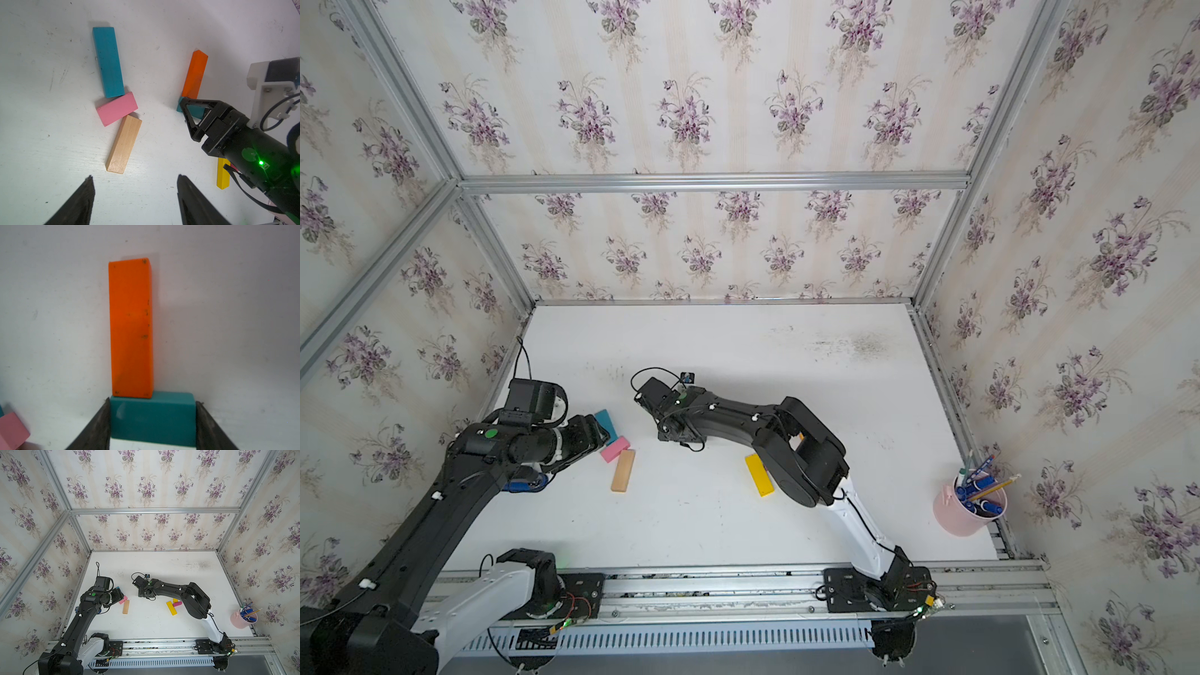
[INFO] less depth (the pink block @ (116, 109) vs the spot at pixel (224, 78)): The pink block @ (116, 109).
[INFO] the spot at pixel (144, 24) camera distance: 20 cm.
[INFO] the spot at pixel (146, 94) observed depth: 22 cm.
